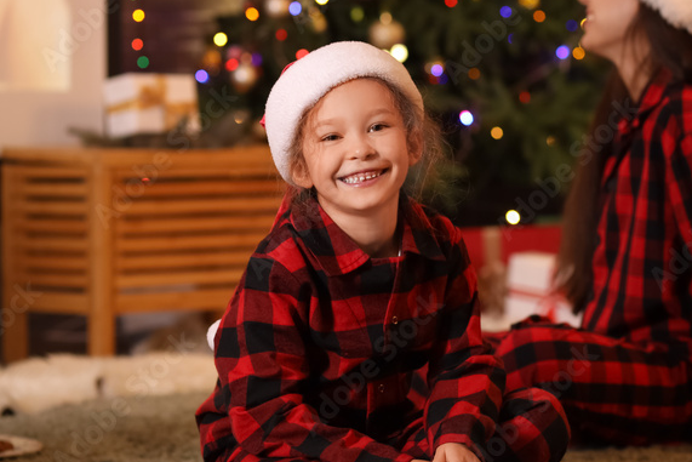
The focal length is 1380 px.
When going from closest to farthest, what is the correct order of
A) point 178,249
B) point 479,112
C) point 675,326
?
point 675,326 → point 178,249 → point 479,112

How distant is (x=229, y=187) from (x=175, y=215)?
0.18m

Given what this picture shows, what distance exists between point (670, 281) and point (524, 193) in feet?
8.34

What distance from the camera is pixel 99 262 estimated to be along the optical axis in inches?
144

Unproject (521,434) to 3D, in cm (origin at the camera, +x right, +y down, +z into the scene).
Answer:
(23, 26, 179)

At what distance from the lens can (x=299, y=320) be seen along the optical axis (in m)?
1.76

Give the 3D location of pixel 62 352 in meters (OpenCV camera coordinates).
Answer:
(-0.84, 0.36, 4.17)

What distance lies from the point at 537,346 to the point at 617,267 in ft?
0.81

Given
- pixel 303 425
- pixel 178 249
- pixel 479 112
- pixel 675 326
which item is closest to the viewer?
pixel 303 425

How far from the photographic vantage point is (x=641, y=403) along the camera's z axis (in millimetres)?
2338

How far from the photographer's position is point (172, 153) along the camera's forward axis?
3.72 m

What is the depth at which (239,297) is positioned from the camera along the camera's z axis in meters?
1.78

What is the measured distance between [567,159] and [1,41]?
180cm

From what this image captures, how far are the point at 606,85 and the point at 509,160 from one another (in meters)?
2.01

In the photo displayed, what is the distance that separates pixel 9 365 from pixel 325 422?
1.94 meters

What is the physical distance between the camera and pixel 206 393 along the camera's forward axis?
3.06 m

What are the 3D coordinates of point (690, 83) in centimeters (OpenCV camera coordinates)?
(62, -27, 245)

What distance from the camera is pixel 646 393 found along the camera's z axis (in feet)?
7.66

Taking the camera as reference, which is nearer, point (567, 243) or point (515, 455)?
point (515, 455)

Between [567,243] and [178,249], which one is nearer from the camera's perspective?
[567,243]

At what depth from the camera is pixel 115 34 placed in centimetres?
428

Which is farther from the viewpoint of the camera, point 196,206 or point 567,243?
point 196,206

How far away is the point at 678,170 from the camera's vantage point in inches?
93.4
